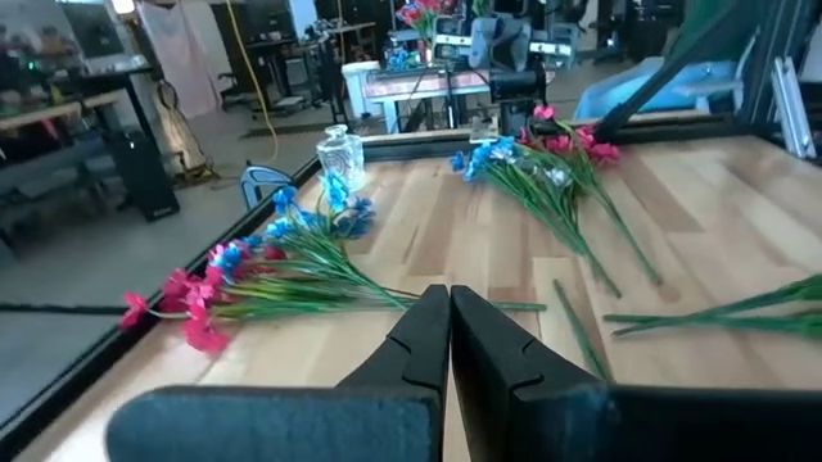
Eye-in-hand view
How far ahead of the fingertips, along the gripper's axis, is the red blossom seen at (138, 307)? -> 25.7 centimetres.
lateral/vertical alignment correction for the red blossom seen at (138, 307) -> I'd say 28.1 centimetres to the left and 14.9 centimetres down.
